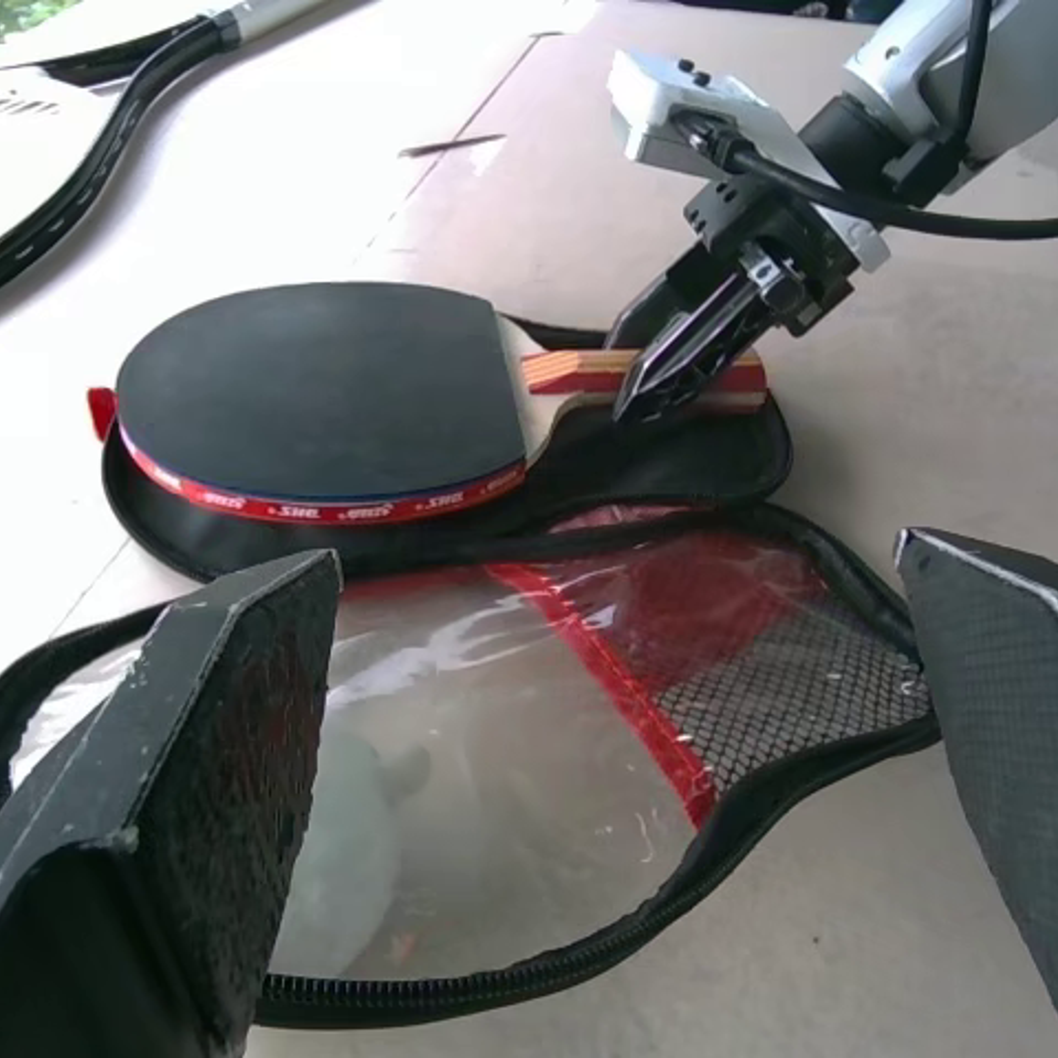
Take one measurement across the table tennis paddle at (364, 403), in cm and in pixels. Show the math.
Actual size ≈ 17.7 cm
Opposite edges: (115, 403), (607, 403)
Size in pixels = 607 - 115 = 492 px
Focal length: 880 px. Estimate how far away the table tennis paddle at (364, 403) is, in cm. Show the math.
Depth = focal length * actual size / size in pixels = 880 * 17.7 / 492 = 31.7 cm
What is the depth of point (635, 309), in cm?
33.7
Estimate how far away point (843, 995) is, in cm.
21.6
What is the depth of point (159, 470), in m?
0.29
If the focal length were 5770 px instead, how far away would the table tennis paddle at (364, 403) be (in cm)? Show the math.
Depth = focal length * actual size / size in pixels = 5770 * 17.7 / 492 = 207.6 cm
